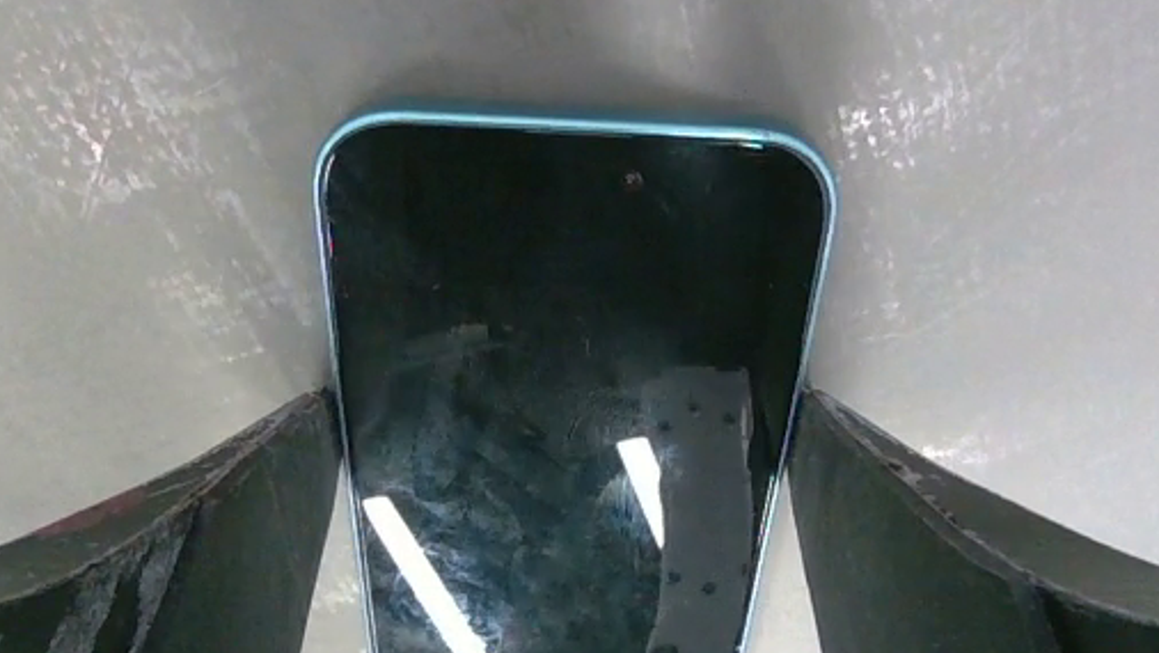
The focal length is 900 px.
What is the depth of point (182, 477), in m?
0.103
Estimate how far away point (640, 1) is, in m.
0.118
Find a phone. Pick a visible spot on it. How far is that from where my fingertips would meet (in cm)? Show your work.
Where the fingertips would meet: at (563, 409), depth ≈ 14.9 cm
Phone: at (573, 301), depth ≈ 13.2 cm
Forward = object depth - fingertip depth = 13.2 - 14.9 = -1.7 cm
Right of the fingertips ≈ 0.2 cm
Down from the fingertips ≈ -1.8 cm
Straight-line distance = √(forward² + right² + down²) = √((-1.7)² + 0.2² + (-1.8)²) = 2.5 cm
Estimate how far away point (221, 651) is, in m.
0.098
